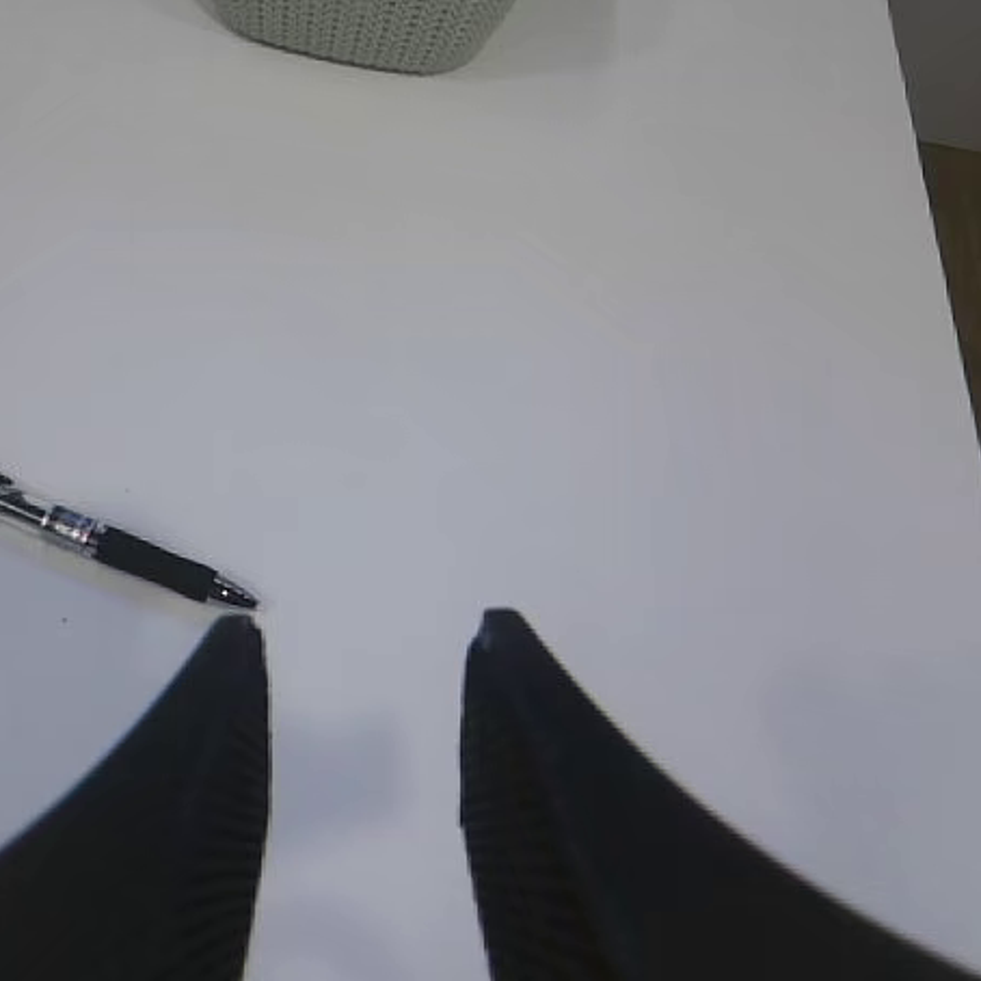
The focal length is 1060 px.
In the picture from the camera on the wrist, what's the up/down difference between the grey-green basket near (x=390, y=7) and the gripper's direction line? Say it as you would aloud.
forty-eight millimetres up

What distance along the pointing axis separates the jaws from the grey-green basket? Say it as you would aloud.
three hundred fifty-four millimetres

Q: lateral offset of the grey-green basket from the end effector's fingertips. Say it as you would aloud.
nineteen millimetres to the right

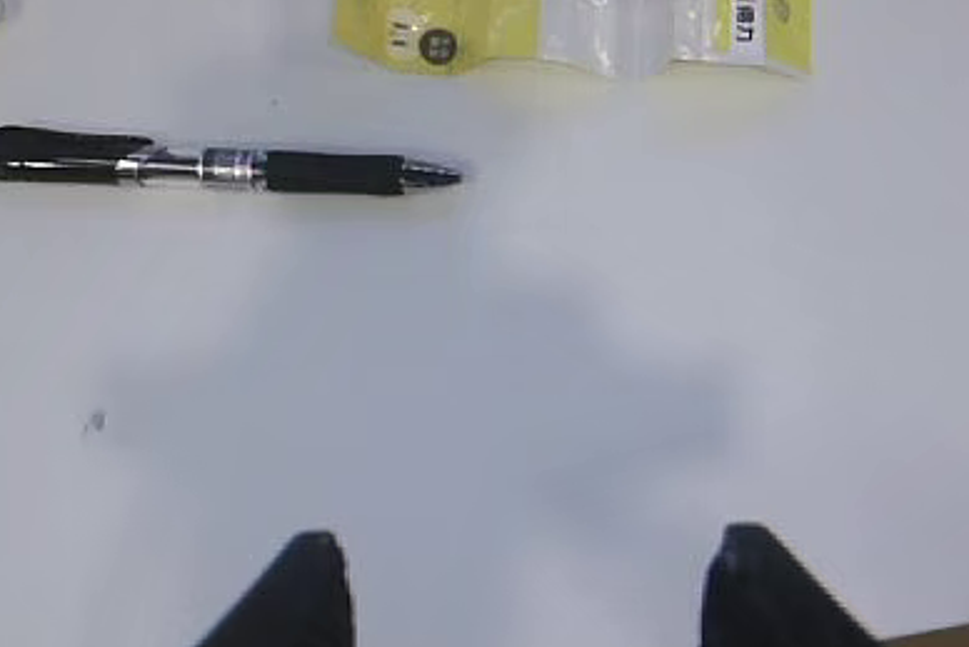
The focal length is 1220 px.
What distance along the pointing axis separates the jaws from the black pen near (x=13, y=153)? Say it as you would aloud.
two hundred thirty-six millimetres

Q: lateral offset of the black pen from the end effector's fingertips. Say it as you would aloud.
one hundred thirty-seven millimetres to the left

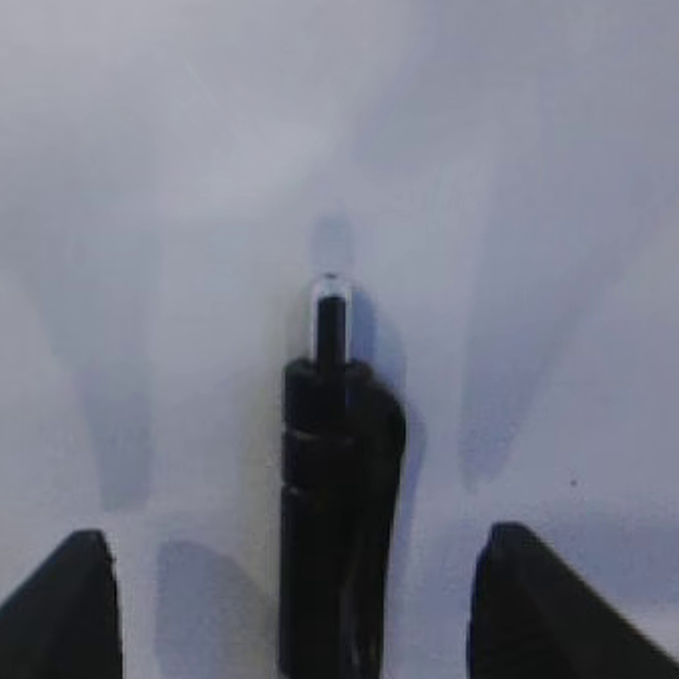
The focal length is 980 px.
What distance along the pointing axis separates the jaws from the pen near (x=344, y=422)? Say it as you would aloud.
eight millimetres

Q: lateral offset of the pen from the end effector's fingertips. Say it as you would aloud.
seven millimetres to the right

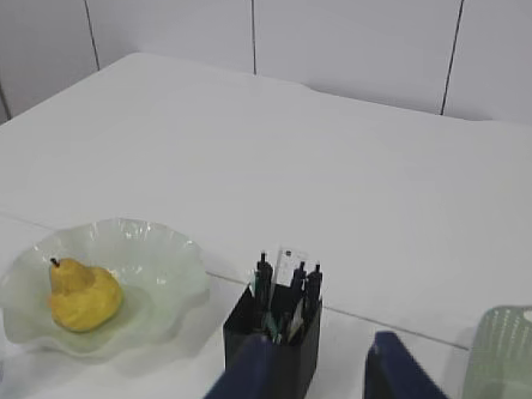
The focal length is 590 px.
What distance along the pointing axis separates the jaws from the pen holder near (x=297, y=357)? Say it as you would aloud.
three hundred thirty-one millimetres

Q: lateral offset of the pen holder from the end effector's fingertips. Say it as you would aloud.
twelve millimetres to the left

